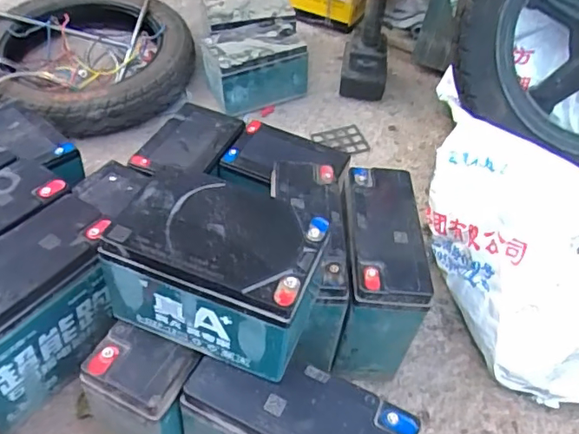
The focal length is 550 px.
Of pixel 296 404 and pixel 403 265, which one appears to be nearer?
pixel 296 404

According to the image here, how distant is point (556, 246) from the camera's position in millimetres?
598

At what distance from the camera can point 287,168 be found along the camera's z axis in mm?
625

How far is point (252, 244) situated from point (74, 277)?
0.202m

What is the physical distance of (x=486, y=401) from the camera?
63.1cm

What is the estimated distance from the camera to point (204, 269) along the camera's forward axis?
37.9 cm

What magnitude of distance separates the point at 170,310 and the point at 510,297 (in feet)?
1.296

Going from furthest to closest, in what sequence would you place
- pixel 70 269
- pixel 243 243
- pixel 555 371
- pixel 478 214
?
pixel 478 214 → pixel 555 371 → pixel 70 269 → pixel 243 243

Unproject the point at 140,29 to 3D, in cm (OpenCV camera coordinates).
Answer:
(-26.8, -33.8, 98.8)

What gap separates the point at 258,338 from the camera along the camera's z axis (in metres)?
0.394

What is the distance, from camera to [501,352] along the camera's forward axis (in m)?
0.604

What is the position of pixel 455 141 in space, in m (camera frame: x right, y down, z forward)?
(0.201, -0.091, 0.666)

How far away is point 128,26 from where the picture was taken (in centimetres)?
101.9

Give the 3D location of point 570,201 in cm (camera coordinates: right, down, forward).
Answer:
(30.6, -1.7, 59.9)

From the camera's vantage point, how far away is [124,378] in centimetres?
41.9

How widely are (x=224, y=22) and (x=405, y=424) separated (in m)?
0.748

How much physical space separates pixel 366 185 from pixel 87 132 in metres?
0.464

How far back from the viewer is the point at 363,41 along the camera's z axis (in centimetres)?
92.8

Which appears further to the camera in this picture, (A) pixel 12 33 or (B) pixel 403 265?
(A) pixel 12 33

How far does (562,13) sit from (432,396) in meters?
0.473

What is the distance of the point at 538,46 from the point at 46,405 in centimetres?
72.7

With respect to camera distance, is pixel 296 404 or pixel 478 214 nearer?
pixel 296 404

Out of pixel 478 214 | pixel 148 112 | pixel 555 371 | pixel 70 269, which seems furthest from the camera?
pixel 148 112
